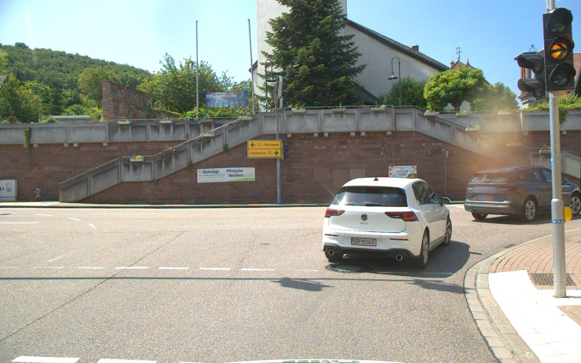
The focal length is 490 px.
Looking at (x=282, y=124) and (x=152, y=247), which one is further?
(x=282, y=124)

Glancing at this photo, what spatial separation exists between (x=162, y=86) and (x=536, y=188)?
4033 centimetres

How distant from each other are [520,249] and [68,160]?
1181 inches

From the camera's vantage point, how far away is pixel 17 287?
21.8 ft

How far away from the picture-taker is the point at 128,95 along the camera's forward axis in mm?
40089

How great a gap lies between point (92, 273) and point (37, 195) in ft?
91.3

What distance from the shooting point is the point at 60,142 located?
104 ft

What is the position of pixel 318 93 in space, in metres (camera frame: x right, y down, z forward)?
(1.71, -6.03, 36.50)

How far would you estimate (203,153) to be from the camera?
1157 inches

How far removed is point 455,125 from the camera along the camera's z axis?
29569mm

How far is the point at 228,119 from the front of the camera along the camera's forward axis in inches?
1267

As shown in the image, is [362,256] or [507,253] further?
[507,253]

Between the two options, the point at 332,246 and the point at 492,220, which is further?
the point at 492,220

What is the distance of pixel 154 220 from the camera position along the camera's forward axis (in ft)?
53.8

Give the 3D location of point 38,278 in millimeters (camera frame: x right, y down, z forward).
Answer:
(-3816, 1417, 7274)

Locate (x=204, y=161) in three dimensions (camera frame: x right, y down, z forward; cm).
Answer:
(-551, -97, 2952)

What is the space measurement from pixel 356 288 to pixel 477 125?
25.0 metres

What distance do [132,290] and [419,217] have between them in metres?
4.43

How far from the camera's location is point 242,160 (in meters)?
29.2

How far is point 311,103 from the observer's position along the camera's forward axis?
35295mm

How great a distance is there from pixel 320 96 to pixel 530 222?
23094mm

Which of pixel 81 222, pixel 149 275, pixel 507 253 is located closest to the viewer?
pixel 149 275

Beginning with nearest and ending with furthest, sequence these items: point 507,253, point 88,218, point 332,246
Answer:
point 332,246
point 507,253
point 88,218
